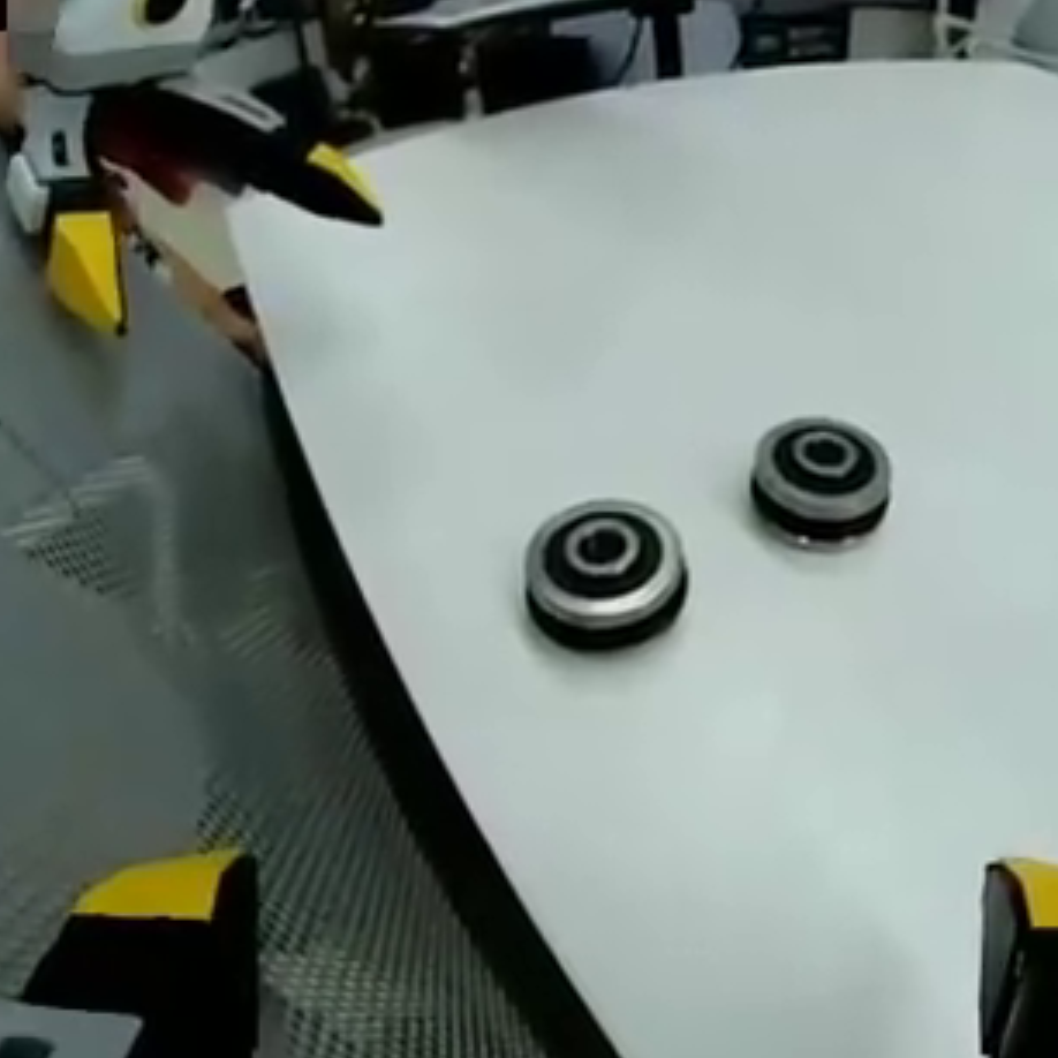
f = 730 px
the small metal wheel seen at column 606, row 579 width (real): 0.042 m.
depth at the small metal wheel seen at column 606, row 579: 0.186 m.
